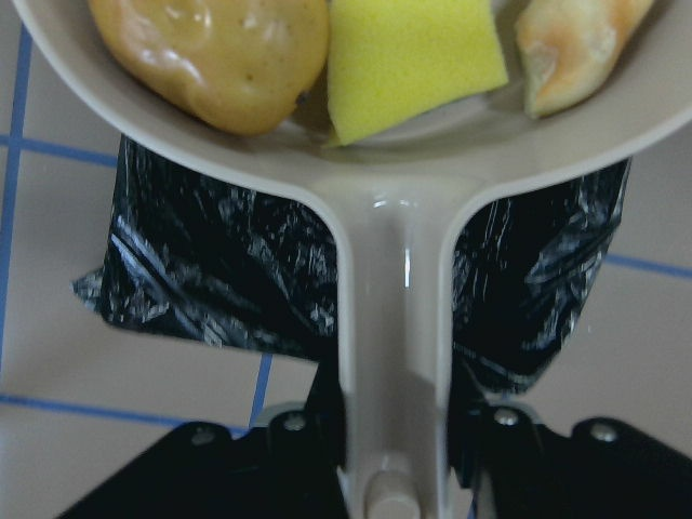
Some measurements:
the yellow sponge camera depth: 16.5 centimeters.
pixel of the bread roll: (573,49)
